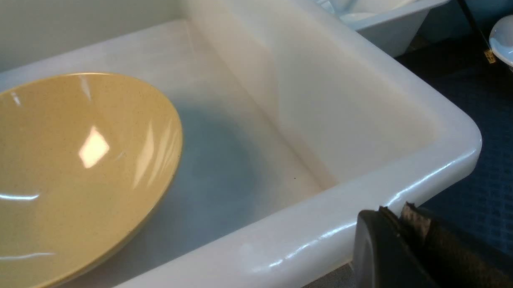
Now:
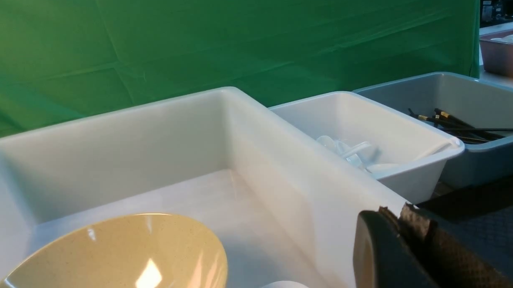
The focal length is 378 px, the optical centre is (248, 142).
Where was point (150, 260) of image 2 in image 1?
[94, 126]
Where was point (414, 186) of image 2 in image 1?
[390, 39]
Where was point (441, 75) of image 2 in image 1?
out of view
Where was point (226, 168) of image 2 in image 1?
[180, 17]
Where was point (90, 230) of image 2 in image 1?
[15, 94]
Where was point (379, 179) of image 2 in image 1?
[357, 30]
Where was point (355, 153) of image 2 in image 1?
[328, 0]
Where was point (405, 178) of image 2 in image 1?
[382, 30]
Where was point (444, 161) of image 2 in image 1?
[427, 10]
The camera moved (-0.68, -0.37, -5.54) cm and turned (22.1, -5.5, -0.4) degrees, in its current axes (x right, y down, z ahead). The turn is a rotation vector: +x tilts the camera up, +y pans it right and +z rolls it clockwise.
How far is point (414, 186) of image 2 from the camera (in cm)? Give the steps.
Match in image 1: (390, 39)
Lens distortion: small
Without the rotation = (390, 39) rotated by (-22.1, 5.5, 0.4) degrees = (429, 188)
Disparity in x = 429 − 414 = 15 px
Pixels from centre = 429 − 248 = 181 px
Depth = (focal length × move right − pixels from centre × move ahead) ÷ disparity = (378 × (-0.68) − 181 × (-5.54)) ÷ 15 = (-257.04 − (-1002.74)) ÷ 15 = 745.7 ÷ 15 = 49.7 cm
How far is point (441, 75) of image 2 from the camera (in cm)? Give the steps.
Match in image 1: out of view, so can't triangulate
Estimated depth ≈ 78.0 cm
